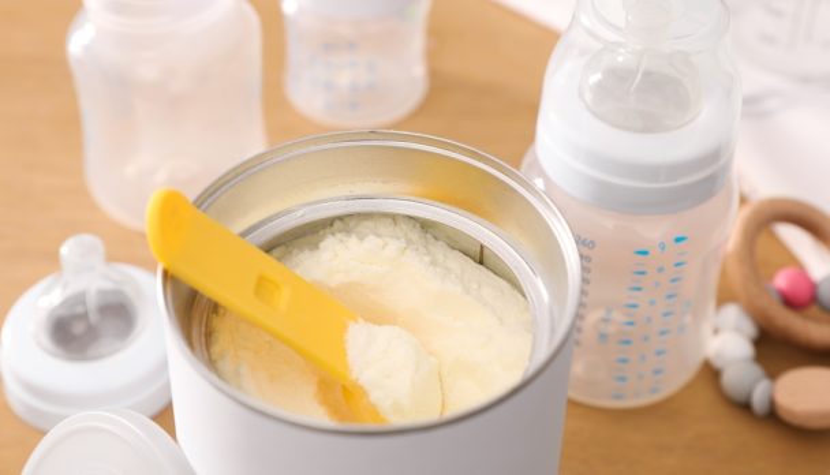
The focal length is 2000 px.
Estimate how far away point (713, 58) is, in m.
0.694
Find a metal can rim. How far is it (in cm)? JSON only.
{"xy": [411, 142], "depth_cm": 61.8}
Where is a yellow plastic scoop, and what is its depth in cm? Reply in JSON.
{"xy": [257, 291], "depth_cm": 58.0}
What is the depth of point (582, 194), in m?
0.677
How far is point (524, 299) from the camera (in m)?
0.614
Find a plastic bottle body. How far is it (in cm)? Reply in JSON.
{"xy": [642, 295], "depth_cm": 71.1}
